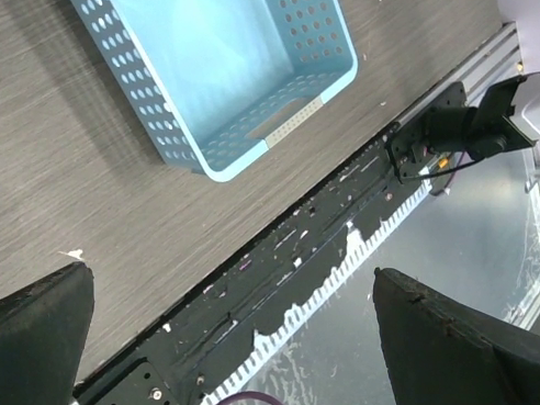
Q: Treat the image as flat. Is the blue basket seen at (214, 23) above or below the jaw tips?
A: above
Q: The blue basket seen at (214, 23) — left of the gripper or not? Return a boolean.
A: true
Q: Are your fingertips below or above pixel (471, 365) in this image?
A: above
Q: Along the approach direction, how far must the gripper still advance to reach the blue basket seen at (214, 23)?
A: 35.4 cm
